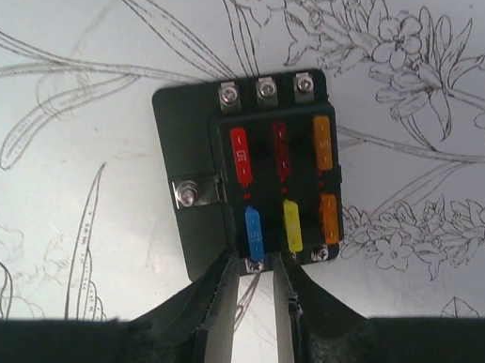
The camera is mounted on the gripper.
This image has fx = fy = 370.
What lateral correction lines the TCP up with the blue fuse at pixel (253, 218) in inches?
Answer:
0.1 inches right
left or right for the small yellow fuse at pixel (290, 207)
Answer:
right
Forward gap along the tool axis between gripper tips and the fuse box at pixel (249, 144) in inches?
Answer:
around 1.1 inches
Please estimate how far the small yellow fuse at pixel (290, 207) lies ahead of the gripper tips along its pointing axis. (Unit: inches)
Answer:
around 0.5 inches
